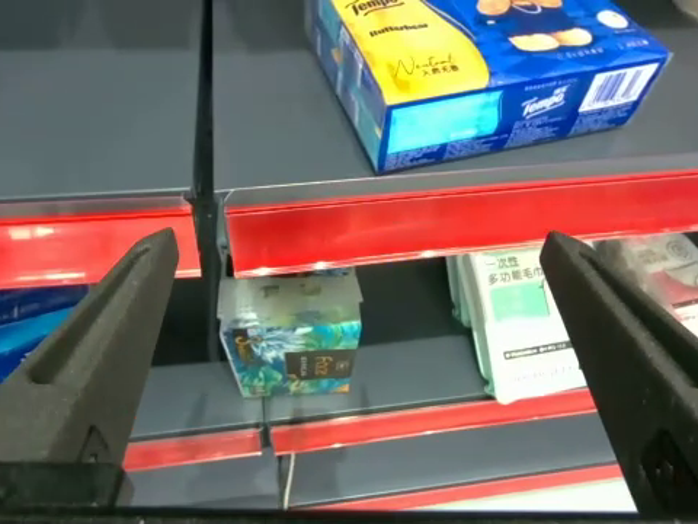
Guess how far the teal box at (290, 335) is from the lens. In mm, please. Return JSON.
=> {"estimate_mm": 455}
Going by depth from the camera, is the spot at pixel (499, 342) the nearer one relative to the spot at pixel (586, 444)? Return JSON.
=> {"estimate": true}
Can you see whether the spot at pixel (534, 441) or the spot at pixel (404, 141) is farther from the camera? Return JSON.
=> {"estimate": "spot at pixel (534, 441)"}
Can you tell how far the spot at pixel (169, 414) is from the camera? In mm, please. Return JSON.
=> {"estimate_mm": 597}
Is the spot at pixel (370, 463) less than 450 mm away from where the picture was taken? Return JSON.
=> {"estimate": false}
